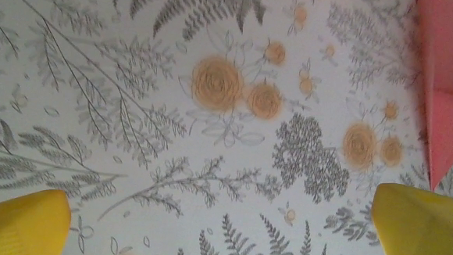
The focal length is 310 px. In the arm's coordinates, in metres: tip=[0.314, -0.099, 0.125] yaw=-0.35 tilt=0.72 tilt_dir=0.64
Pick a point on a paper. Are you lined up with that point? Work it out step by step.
Paper: pixel (440, 7)
Going straight down, the gripper lands at: (144, 167)
Gap right in the image ~ 0.313 m
Gap up in the image ~ 0.151 m
Image right, in the arm's axes = (cos(yaw), sin(yaw)) = (cos(-0.35), sin(-0.35)) = (0.939, -0.343)
Image up, in the arm's axes = (-sin(yaw), cos(yaw)) = (0.343, 0.939)
Move = gap right * image right + gap up * image up = 0.313 * (0.939, -0.343) + 0.151 * (0.343, 0.939) = (0.346, 0.034) m
Target = tip + move = (0.314, -0.099) + (0.346, 0.034) = (0.660, -0.065) m
Length of the move = sqrt(0.346**2 + 0.034**2) = 0.348 m
Lined up (within 0.02 m)? 0.348 >= 0.02, so no
